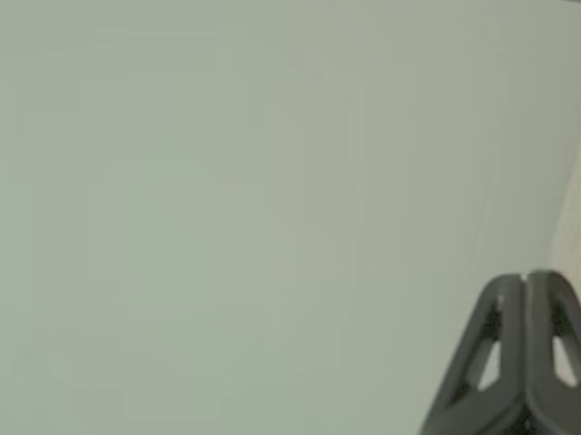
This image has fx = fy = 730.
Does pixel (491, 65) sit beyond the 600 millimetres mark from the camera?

Yes.

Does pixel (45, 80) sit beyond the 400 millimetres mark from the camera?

Yes.

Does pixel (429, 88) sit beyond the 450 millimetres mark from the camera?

Yes.

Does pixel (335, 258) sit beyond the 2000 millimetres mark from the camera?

No.

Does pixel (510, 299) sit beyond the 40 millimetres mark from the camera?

Yes.

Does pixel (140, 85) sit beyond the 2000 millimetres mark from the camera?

No.

